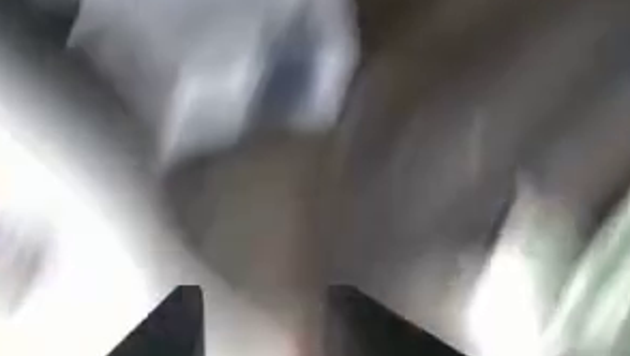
Range to pixel (268, 7)? Reply in plain English. -> About 0.179 meters from the camera.
Tell me how far into the scene pixel (406, 5) sits, measured from the camera. Reply in plain English. -> 0.186 meters from the camera.
How long would a straight line from pixel (406, 5) to pixel (440, 54) be? Reply in plain English. -> roughly 0.018 meters
